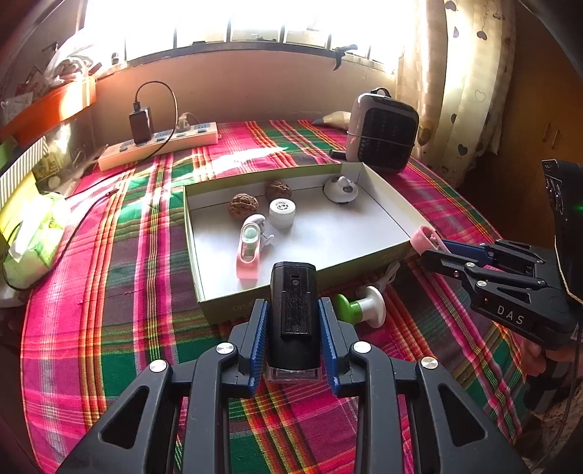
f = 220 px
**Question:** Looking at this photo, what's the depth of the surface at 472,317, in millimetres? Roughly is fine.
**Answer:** 179 mm

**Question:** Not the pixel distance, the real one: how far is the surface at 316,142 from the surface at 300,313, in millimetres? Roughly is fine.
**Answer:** 408 mm

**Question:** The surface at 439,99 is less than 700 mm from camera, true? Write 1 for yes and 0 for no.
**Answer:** 1

